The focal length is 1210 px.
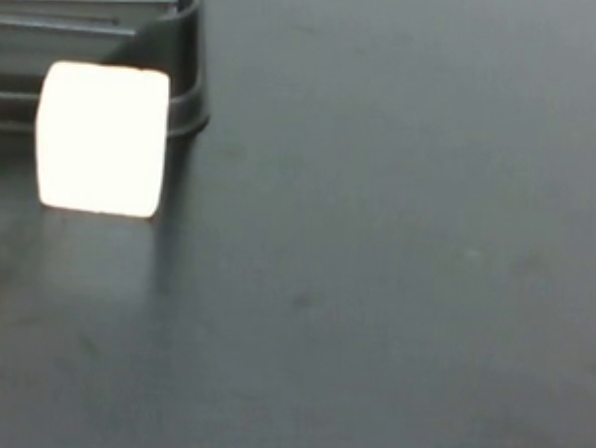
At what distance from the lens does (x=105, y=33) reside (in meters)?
0.394

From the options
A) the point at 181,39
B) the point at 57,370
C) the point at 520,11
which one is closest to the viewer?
the point at 57,370

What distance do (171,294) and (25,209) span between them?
52 mm

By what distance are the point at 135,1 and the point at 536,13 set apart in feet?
0.512

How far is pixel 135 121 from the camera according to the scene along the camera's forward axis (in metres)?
0.337

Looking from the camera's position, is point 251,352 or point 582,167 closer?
point 251,352

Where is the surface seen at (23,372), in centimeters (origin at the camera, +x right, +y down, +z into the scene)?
(-7.0, 3.8, 30.6)

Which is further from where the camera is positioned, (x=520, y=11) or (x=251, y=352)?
(x=520, y=11)

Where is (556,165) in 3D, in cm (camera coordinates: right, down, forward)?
(8.4, -1.9, 40.4)

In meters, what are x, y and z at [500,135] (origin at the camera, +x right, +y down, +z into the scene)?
(0.068, -0.030, 0.411)

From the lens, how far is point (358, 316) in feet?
1.114

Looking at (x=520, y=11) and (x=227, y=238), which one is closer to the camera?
(x=227, y=238)

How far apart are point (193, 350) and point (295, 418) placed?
3.3 centimetres

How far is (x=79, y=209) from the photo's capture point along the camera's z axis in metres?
0.353

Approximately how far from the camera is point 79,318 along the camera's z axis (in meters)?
0.322

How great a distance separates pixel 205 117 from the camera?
392 mm

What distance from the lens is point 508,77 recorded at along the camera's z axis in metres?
0.436

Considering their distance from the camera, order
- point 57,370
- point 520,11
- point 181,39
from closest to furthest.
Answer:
point 57,370 → point 181,39 → point 520,11

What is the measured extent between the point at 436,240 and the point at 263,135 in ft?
0.218

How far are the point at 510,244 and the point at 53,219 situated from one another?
137 millimetres

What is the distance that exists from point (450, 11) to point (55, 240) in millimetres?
195

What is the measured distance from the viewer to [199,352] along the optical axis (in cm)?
32.0

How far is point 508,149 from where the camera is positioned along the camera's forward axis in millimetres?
406
